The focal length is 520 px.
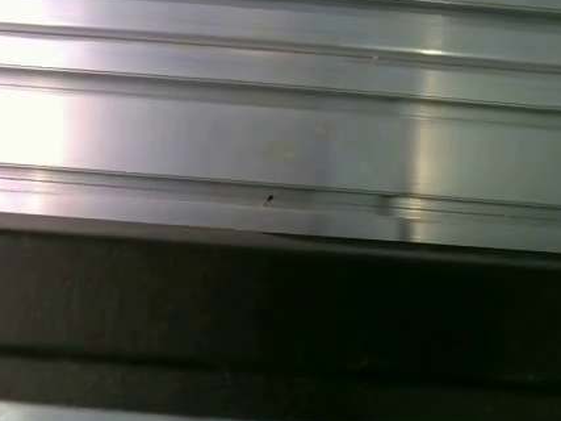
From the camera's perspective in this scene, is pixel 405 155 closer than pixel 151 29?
No

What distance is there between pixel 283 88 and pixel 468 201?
0.301 feet

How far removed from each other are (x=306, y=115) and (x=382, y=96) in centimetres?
3.2

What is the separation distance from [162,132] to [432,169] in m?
0.11

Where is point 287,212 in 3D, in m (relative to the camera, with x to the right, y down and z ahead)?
(0.002, 0.001, 0.226)

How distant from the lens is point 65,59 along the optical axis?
0.20 metres

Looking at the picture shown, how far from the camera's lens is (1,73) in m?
0.20

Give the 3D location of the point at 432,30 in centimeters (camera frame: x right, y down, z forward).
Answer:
(6.0, -7.1, 21.2)

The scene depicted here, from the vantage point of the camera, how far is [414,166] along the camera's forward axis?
0.23m

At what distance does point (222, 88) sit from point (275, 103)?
0.02m

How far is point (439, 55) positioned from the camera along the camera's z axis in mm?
214

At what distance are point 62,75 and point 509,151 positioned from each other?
7.34 inches

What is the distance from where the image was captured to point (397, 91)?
21.7 centimetres

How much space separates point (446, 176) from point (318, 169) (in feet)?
0.18

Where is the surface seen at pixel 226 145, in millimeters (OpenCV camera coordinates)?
(-23, -27, 215)

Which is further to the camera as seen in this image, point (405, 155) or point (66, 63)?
point (405, 155)

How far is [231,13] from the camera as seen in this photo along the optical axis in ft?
0.67

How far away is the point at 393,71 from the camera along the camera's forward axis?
21.5cm

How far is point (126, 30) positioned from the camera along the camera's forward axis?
0.664 feet

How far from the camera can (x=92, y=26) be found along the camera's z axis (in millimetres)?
201
